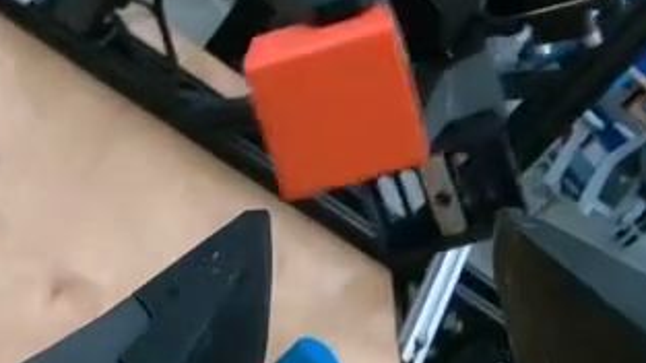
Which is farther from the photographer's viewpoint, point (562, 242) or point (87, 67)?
point (87, 67)

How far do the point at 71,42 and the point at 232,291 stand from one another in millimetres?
500

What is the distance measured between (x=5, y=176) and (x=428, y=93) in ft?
1.000

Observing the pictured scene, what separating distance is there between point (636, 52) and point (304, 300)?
32.0 cm

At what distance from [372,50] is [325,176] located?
0.089ft

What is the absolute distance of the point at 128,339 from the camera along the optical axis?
6.6cm

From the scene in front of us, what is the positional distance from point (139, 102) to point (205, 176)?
8.4cm

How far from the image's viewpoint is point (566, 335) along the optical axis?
0.270 feet

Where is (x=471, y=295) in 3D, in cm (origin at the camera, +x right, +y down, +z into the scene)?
(14.4, 11.0, 66.1)

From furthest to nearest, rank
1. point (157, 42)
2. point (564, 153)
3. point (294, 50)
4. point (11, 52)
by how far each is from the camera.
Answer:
point (564, 153), point (157, 42), point (11, 52), point (294, 50)

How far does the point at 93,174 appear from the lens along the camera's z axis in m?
0.455

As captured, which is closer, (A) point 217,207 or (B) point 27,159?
(B) point 27,159

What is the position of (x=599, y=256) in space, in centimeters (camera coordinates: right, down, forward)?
(3.6, 1.0, 8.7)

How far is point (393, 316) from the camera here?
579 millimetres

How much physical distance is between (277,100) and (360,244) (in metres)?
0.497

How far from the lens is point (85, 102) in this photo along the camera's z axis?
507 mm

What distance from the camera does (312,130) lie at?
0.132 meters

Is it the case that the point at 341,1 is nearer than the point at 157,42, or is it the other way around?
the point at 341,1

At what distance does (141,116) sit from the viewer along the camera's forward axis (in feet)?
1.780

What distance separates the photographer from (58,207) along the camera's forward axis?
41.3 cm

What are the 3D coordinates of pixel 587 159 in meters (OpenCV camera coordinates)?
(1.315, -0.112, 3.343)

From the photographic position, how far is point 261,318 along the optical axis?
96 millimetres

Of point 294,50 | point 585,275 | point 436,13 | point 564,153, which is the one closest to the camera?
point 585,275
